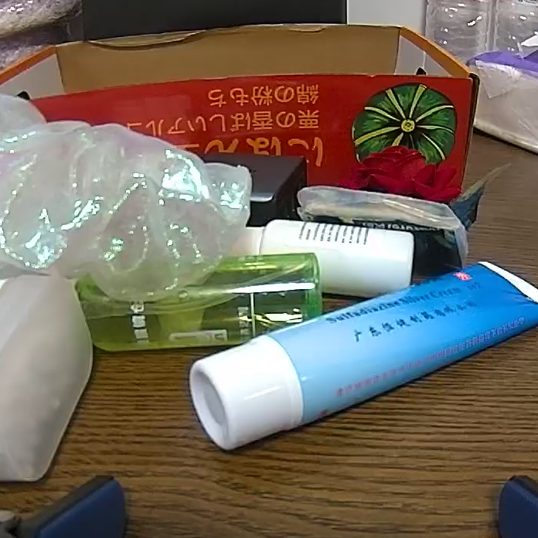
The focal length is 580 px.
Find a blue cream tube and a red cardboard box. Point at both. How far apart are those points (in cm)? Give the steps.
Blue cream tube: pixel (361, 348), depth ≈ 17.4 cm
Red cardboard box: pixel (237, 116), depth ≈ 27.9 cm
Offset in the image plane ≈ 13.1 cm
Depth offset = 27.9 − 17.4 = 10.5 cm
Distance = √(offset in the image plane² + depth offset²) = √(13.1² + 10.5²) = 16.8 cm
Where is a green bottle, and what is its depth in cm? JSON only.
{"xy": [206, 309], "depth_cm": 18.9}
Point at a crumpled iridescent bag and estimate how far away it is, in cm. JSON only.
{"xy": [59, 201], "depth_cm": 15.1}
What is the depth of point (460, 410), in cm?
18.3
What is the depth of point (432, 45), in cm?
36.6
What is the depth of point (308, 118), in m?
0.284
